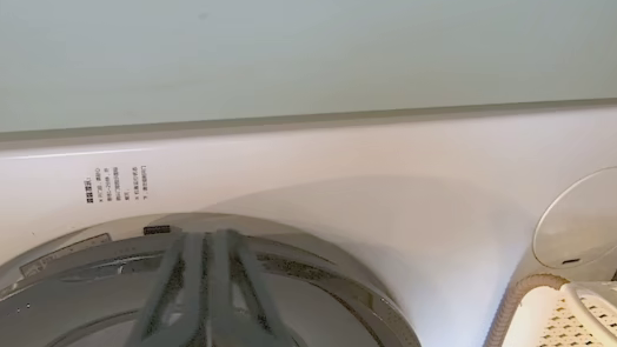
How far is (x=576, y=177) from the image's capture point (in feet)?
1.72

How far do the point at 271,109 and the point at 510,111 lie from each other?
0.19 meters

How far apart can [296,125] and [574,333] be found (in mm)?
378

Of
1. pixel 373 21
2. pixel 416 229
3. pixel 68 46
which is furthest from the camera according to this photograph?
pixel 416 229

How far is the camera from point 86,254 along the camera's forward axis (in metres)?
0.38

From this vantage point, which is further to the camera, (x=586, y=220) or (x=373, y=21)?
(x=586, y=220)

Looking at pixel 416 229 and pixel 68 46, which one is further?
pixel 416 229

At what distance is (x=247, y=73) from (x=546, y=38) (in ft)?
0.71

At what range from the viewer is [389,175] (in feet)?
1.51

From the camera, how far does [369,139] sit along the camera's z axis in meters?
0.44

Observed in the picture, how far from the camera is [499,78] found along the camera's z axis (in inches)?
17.50

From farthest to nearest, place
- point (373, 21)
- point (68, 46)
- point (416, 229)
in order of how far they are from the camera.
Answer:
1. point (416, 229)
2. point (373, 21)
3. point (68, 46)

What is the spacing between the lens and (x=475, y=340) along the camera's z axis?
2.003 feet

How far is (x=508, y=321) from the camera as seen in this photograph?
58.7 centimetres

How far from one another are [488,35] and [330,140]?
0.13 m

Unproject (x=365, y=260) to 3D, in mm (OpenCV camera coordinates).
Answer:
(45, 74, 504)

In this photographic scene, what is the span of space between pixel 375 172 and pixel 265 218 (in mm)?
90

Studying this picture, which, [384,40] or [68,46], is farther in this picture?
[384,40]

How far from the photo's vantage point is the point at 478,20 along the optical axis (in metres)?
0.41

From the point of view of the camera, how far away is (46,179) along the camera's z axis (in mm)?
373

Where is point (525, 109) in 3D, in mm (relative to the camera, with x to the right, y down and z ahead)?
(162, -48, 475)

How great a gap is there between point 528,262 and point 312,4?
33.2 centimetres

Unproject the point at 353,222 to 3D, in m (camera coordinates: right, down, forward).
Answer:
(0.033, 0.040, 0.477)
